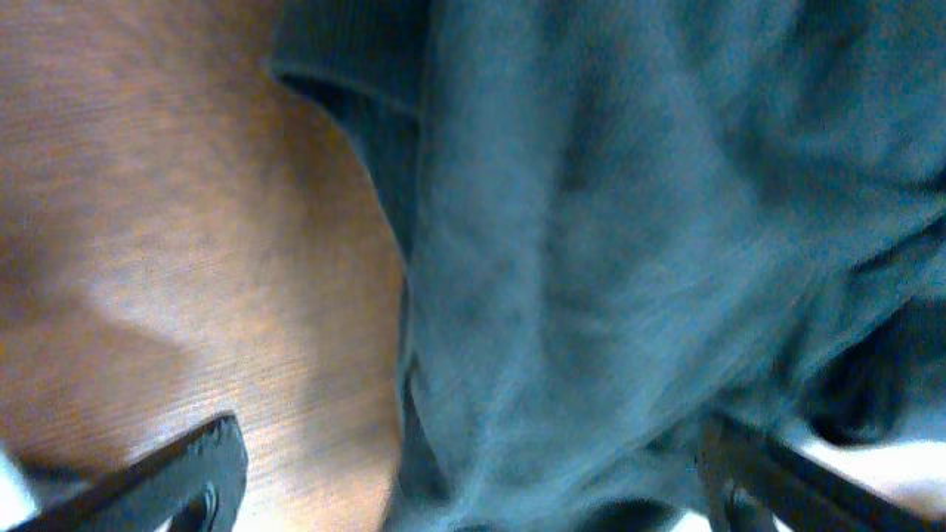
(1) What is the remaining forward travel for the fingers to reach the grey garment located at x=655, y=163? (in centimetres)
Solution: 2.8 cm
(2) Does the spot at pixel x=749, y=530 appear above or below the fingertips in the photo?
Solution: below
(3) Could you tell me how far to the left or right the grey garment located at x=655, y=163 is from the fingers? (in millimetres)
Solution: 38 mm right
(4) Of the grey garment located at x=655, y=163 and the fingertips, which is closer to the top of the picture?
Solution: the grey garment located at x=655, y=163
